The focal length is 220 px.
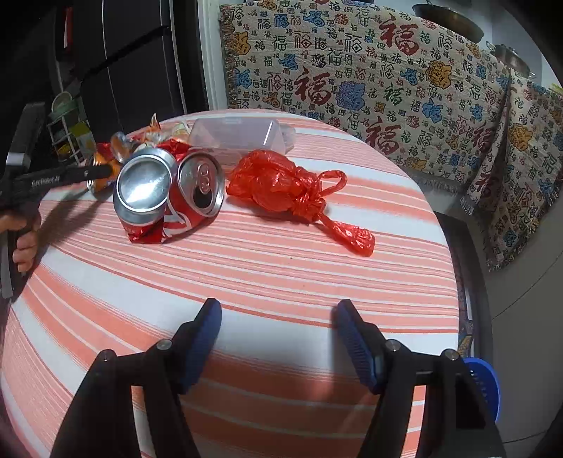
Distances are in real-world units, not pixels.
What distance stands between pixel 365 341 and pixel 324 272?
0.07 meters

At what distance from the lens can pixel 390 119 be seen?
524mm

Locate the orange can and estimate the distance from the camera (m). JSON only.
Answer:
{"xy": [102, 162], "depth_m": 0.200}

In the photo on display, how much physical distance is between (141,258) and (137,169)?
7.3 cm

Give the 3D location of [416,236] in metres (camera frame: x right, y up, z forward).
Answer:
(0.125, 0.005, 0.166)

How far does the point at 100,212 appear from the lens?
0.639 feet

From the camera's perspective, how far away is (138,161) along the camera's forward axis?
0.14 metres

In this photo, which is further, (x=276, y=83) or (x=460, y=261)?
(x=460, y=261)

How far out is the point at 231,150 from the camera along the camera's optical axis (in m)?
0.18

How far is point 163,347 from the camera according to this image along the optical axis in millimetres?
71

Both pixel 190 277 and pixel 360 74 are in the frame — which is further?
pixel 360 74

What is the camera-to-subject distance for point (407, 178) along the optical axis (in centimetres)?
22.8

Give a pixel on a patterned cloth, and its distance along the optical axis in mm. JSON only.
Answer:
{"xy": [352, 70], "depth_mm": 444}

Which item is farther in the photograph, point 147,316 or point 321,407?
point 147,316

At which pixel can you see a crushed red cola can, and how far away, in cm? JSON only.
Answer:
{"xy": [169, 197], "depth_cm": 14.1}

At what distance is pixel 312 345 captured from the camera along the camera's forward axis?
0.11 meters

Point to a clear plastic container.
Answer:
(239,135)

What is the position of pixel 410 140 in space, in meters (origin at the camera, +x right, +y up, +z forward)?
(0.427, 0.331, 0.543)

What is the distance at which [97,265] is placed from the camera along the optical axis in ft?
0.48

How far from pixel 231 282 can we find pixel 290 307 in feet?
0.14

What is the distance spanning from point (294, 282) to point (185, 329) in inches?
3.04

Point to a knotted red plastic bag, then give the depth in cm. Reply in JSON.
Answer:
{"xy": [281, 183], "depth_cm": 15.2}
